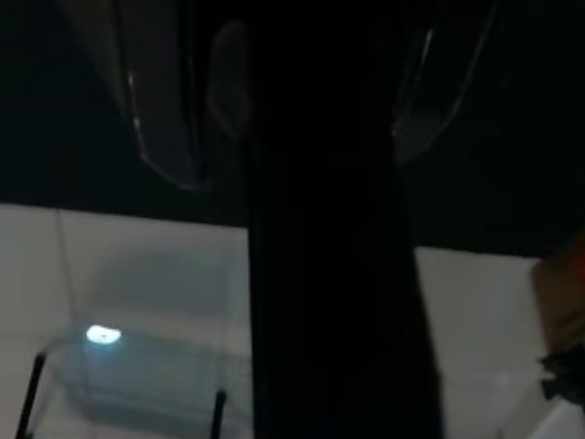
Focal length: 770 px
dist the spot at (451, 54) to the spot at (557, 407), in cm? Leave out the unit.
131.5

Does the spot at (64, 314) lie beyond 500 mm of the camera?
Yes

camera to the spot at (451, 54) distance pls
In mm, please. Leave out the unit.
79

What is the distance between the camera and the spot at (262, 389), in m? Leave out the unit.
0.067

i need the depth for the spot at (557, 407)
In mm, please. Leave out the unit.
1287

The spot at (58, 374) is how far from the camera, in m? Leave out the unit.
1.379

